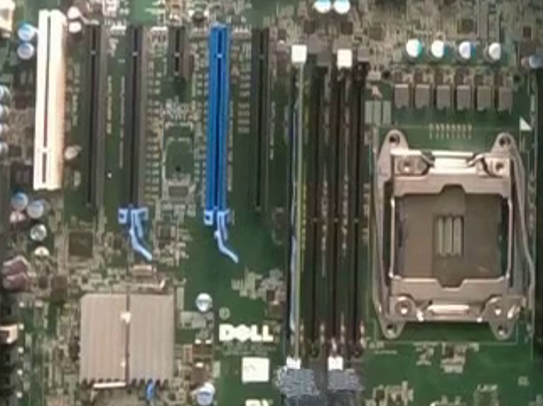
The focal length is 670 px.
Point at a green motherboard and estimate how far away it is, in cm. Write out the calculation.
Pixel: (169, 275)
Endpoints: (13, 211), (539, 197)
Span in the image = sqrt((539 - 13)^2 + (211 - 197)^2) = 526 px
True span ≈ 26.1 cm
Depth = focal length * true span / span in the image = 670 * 26.1 / 526 = 33.2 cm
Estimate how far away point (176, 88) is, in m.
0.332
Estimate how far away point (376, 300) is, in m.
0.329
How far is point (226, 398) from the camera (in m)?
0.328
